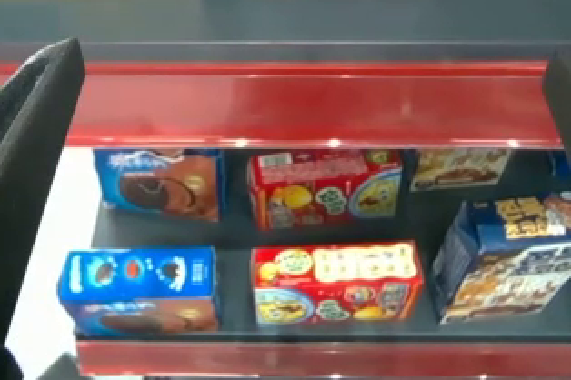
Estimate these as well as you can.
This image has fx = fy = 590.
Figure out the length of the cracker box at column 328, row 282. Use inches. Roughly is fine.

Best guess, 6 in.

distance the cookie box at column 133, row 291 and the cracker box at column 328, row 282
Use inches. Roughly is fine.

~7 in

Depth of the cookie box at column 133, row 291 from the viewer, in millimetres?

533 mm, roughly.

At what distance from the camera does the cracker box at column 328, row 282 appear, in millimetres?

It's roughly 535 mm from the lens.

